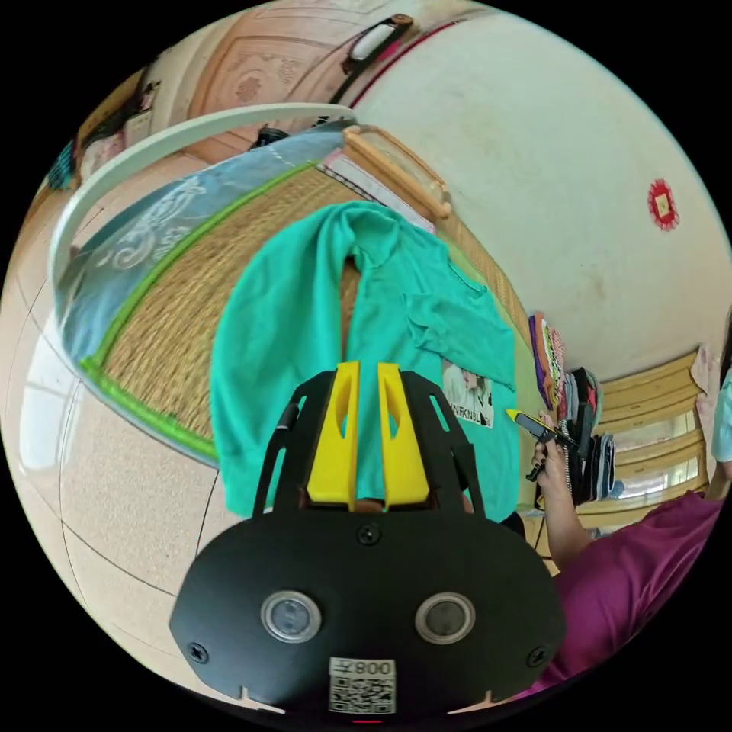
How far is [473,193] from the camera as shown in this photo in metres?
0.698

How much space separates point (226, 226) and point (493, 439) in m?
0.734

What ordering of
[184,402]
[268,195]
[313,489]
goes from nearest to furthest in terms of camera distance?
[313,489], [184,402], [268,195]

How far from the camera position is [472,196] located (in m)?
0.715

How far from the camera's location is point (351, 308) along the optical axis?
33.4 centimetres

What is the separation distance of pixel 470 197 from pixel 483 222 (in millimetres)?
143

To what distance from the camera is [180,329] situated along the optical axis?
174 millimetres

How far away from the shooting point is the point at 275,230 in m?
0.273

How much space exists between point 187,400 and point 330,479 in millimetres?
200

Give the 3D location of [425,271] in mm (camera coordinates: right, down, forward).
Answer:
(135, -238, 477)

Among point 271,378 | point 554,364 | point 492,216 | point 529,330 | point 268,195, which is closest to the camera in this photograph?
point 271,378

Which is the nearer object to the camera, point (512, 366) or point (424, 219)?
point (424, 219)

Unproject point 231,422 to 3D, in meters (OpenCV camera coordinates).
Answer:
(-0.140, 0.052, 0.186)

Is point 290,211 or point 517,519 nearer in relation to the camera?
point 290,211

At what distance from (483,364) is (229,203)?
672mm

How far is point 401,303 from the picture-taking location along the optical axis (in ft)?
1.303

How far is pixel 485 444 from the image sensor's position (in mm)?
478

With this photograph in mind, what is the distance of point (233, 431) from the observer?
0.186m

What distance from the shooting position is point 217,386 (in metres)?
0.183

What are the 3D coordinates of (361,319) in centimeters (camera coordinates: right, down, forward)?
(-1.5, -8.0, 33.1)

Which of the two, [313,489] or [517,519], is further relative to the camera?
[517,519]

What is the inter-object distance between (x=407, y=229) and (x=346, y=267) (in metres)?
0.244

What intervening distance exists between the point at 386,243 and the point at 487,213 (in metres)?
0.783
